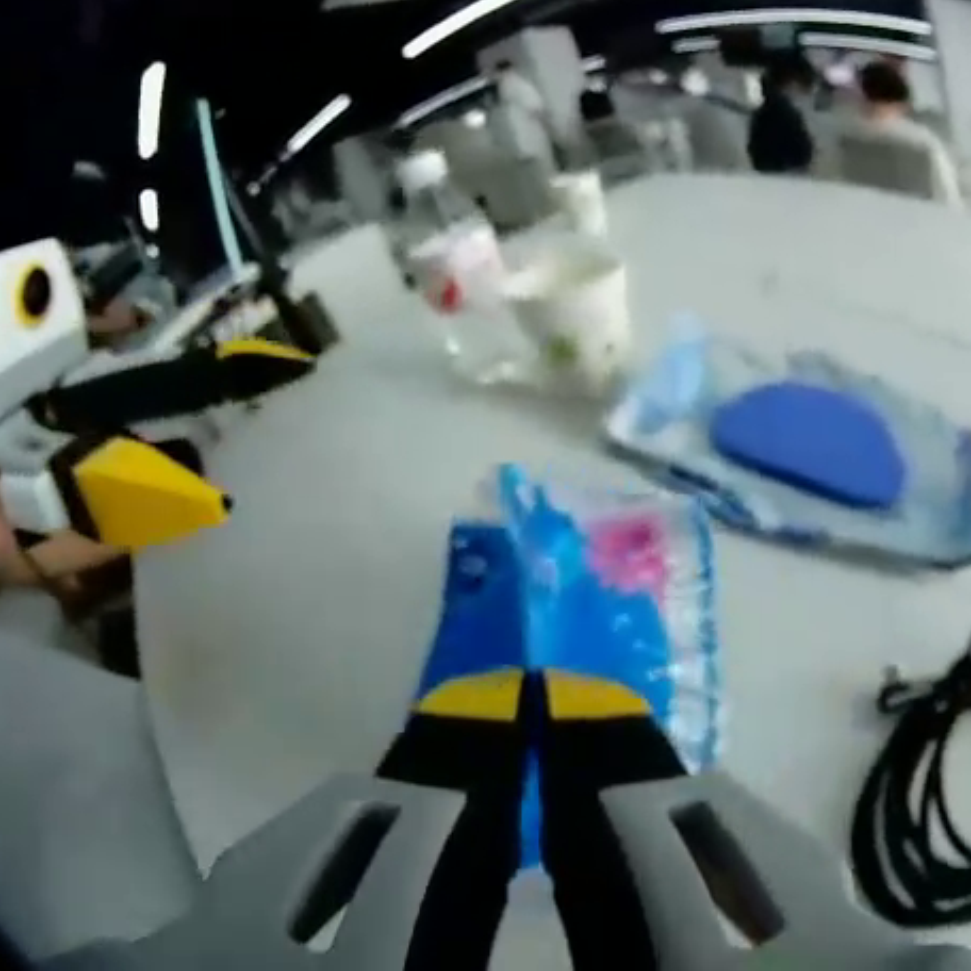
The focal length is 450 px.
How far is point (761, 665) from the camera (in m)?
0.141
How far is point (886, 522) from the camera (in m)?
0.150
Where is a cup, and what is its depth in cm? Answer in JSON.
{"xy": [569, 299], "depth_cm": 22.9}
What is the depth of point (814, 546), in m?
0.166
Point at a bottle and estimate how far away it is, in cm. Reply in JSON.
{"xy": [446, 241], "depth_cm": 26.2}
